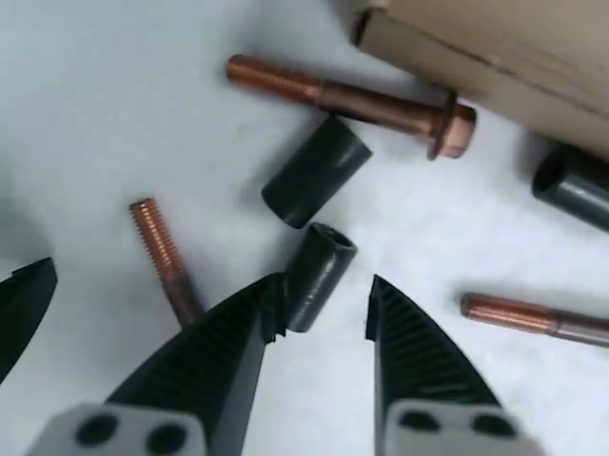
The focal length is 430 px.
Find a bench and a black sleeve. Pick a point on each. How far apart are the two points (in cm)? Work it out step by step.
Bench: pixel (114, 114), depth ≈ 14.4 cm
Black sleeve: pixel (320, 270), depth ≈ 13.7 cm
Offset in the image plane ≈ 8.6 cm
Depth offset = 14.4 - 13.7 = 0.7 cm
Distance = √(offset in the image plane² + depth offset²) = √(8.6² + 0.7²) = 8.6 cm
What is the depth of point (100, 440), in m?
0.069
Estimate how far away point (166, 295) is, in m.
0.160
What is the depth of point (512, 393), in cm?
16.2
